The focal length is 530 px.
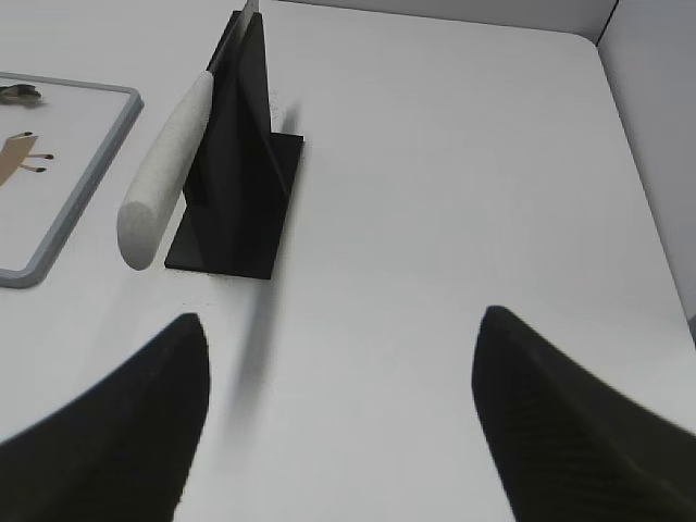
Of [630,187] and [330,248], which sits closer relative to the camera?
[330,248]

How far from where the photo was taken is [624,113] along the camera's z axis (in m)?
0.538

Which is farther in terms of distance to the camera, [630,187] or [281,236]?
[630,187]

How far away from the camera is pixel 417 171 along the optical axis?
1.533ft

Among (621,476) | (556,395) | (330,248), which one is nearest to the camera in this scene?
(621,476)

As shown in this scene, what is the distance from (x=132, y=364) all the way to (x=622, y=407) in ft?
0.261

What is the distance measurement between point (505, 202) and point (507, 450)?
367 millimetres

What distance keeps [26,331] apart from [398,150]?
1.050 ft

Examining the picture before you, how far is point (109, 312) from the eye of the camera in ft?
1.201

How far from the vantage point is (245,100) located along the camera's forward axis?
356 millimetres

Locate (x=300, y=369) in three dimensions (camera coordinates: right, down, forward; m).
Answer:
(-0.032, 0.083, 0.348)

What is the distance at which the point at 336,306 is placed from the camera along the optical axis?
378 millimetres

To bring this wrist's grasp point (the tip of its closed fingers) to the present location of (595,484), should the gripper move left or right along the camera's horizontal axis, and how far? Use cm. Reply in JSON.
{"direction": "right", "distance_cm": 3.3}

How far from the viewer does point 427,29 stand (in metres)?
0.608

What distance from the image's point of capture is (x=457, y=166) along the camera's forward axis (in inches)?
18.62

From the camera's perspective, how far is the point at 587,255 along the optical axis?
419 millimetres

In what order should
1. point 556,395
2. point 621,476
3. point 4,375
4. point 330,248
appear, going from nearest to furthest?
point 621,476 → point 556,395 → point 4,375 → point 330,248

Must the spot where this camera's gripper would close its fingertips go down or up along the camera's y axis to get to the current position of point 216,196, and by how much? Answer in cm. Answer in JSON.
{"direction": "up", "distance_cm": 5.3}

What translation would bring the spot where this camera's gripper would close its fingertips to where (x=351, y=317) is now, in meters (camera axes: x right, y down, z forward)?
(0.002, 0.028, 0.252)

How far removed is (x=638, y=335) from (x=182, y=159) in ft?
1.065

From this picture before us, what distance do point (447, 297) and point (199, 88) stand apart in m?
0.218

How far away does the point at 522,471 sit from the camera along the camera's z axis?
9.7 cm

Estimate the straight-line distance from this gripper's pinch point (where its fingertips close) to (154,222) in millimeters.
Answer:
150

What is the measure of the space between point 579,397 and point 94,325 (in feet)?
1.139

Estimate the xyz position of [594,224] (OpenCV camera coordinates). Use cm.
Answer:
(20.0, -1.4, 43.9)

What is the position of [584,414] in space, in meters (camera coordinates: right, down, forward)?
(0.034, 0.025, 0.078)

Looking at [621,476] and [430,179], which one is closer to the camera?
[621,476]
